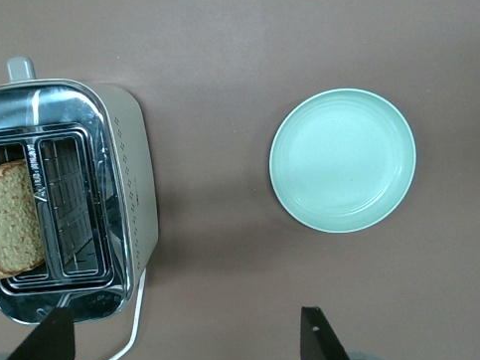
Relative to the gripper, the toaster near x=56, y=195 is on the left.
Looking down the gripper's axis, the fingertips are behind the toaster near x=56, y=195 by 22.0 cm.
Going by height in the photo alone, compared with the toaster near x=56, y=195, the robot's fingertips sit lower.
